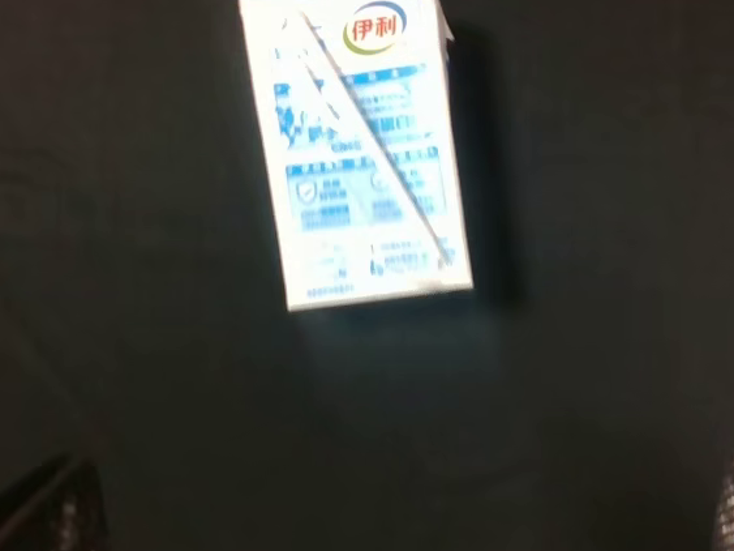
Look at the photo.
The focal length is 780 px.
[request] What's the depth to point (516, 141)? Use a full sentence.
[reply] Along the camera's viewing axis, point (516, 141) is 28.5 centimetres out.
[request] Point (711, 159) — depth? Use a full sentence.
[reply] The distance from the camera to point (711, 159) is 28.3 centimetres.
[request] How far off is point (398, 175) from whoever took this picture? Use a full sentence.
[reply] The distance between the lens and point (398, 175) is 25.7 centimetres.
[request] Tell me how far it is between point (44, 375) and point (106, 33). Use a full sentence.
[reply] Measured in 3D, the distance from point (44, 375) to point (106, 33) is 12.7 centimetres.
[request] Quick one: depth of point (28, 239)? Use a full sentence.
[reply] From the viewpoint of this photo, point (28, 239) is 29.3 centimetres away.
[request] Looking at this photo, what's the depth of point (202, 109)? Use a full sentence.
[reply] The camera sees point (202, 109) at a depth of 28.9 centimetres.
